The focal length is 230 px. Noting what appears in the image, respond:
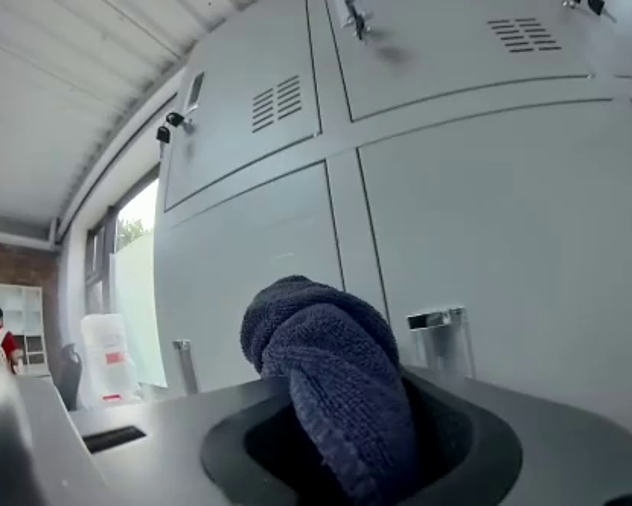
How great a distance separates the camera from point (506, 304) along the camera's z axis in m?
0.12

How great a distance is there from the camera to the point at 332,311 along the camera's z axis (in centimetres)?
9.0

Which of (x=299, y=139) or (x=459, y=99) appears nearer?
(x=459, y=99)

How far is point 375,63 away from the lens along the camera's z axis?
0.20 m

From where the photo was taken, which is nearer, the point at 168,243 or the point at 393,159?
the point at 393,159

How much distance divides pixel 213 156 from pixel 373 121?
0.681 feet

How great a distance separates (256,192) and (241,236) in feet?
0.16

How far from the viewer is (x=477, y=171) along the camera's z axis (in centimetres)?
14.1

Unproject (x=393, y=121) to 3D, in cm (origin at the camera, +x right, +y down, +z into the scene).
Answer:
(6.4, -11.7, 17.8)

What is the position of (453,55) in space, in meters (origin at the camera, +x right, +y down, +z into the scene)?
(0.123, -0.197, 0.157)

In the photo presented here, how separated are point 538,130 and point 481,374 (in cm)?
20.0

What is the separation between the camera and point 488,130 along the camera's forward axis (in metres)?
0.14

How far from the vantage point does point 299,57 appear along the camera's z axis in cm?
24.6

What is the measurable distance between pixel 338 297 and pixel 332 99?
0.685ft

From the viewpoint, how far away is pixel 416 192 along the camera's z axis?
162 millimetres

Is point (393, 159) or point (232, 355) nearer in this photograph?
point (393, 159)

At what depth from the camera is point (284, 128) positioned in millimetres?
234
